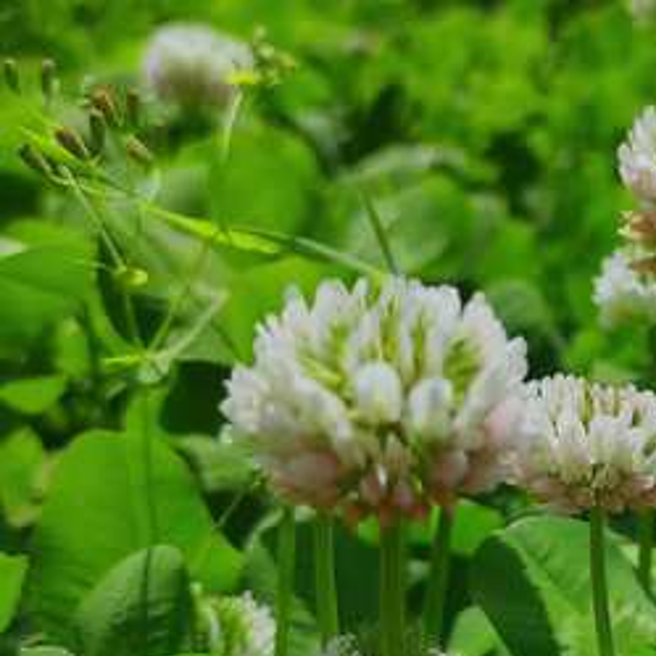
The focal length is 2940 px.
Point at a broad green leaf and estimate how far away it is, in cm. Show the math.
Position in the image: (109, 517)
Edges: (27, 594), (175, 457)
Size in the image = √((175 − 27)² + (594 − 457)²) = 202 px
Physical size ≈ 2.0 cm
Depth = focal length × physical size / size in the image = 2940 × 2.0 / 202 = 29.1 cm
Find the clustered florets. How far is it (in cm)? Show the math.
Position in the image: (380, 399)
Edges: (222, 409), (520, 388)
Size in the image = √((520 − 222)² + (409 − 388)²) = 299 px
Physical size ≈ 2.2 cm
Depth = focal length × physical size / size in the image = 2940 × 2.2 / 299 = 21.6 cm
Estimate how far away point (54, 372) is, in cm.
33.8
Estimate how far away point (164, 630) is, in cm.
27.2
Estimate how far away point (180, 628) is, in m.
0.273
